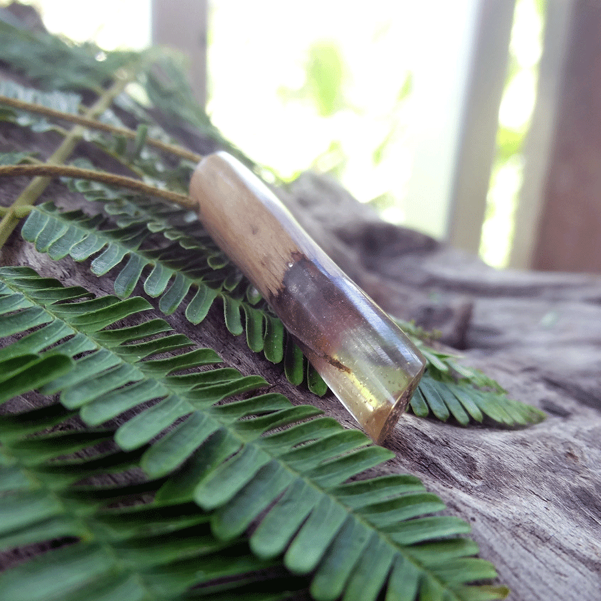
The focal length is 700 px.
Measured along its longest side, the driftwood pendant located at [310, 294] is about 0.043 m.
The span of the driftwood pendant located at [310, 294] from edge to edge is 0.010 m.
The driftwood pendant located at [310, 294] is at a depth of 0.094 m.
